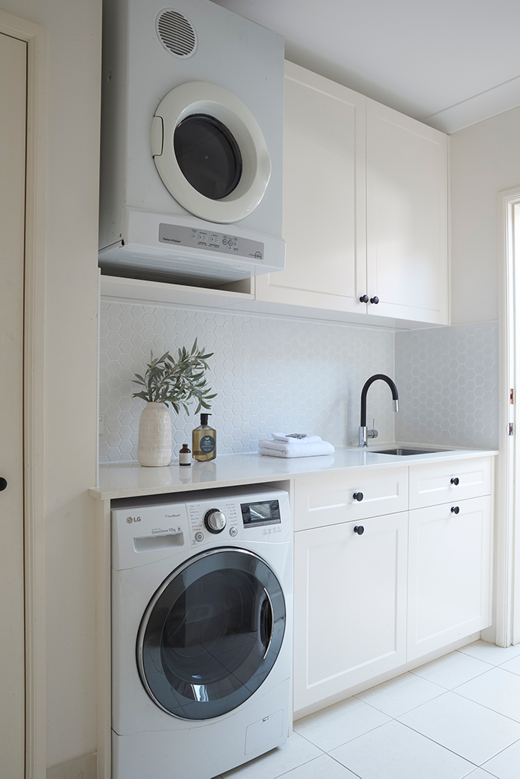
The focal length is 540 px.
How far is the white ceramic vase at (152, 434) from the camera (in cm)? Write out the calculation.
Edges: (155, 401), (153, 466)
Real size ≈ 23.2 cm
Size in pixels = √((155 − 153)² + (466 − 401)²) = 65 px
Depth = focal length × real size ÷ size in pixels = 540 × 23.2 ÷ 65 = 192.7 cm
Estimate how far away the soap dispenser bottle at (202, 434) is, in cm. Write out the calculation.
Edges: (204, 413), (204, 461)
Real size ≈ 18.9 cm
Size in pixels = 461 − 413 = 48 px
Depth = focal length × real size ÷ size in pixels = 540 × 18.9 ÷ 48 = 212.6 cm
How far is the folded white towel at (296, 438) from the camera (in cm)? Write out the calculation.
Edges: (271, 437), (321, 439)
Real size ≈ 21.5 cm
Size in pixels = √((321 − 271)² + (439 − 437)²) = 50 px
Depth = focal length × real size ÷ size in pixels = 540 × 21.5 ÷ 50 = 232.2 cm
